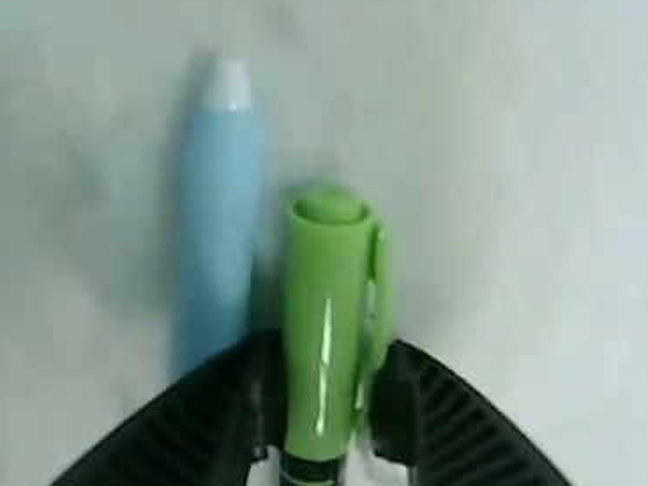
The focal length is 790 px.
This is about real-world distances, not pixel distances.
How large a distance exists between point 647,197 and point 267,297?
0.066 m

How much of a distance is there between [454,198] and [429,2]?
0.103 ft

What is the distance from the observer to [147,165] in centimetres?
12.7

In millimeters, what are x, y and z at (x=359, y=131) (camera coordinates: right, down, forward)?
(6, -18, 125)

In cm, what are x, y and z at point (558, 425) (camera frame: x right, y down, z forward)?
(4.4, 3.4, 14.7)

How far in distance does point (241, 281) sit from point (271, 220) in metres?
0.011

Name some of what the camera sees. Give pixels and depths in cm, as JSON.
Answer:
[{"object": "green plastic marker", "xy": [327, 308], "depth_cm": 12.9}]

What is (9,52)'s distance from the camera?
12.0cm

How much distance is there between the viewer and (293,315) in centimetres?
13.0

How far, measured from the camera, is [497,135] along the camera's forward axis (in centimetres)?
12.4

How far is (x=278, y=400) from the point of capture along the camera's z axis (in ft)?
0.424

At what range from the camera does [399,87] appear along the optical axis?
12.2 cm

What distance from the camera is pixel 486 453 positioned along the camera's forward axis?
103 millimetres

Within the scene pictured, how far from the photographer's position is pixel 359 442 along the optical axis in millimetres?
151

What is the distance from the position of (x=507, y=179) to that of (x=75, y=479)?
0.254 ft
